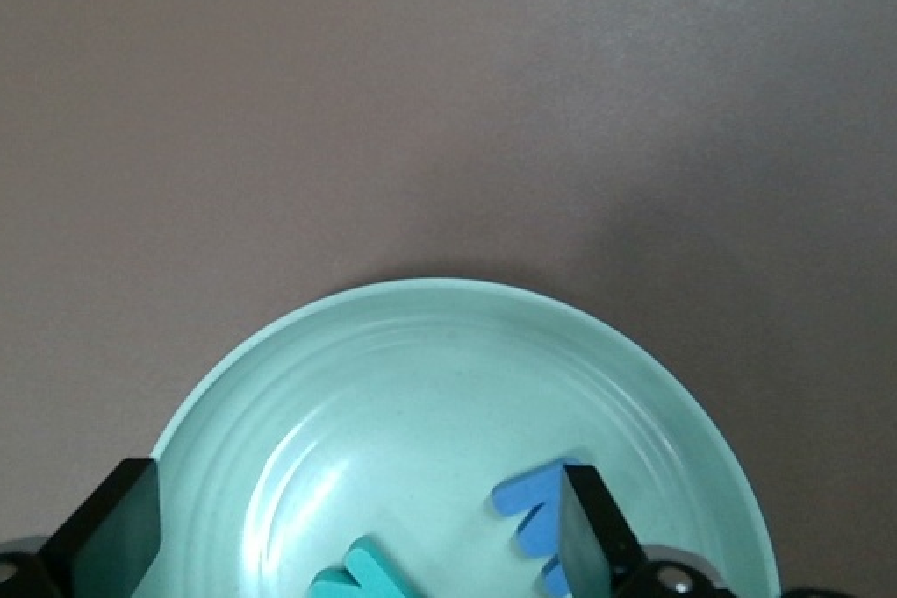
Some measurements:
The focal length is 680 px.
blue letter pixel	x=527, y=500
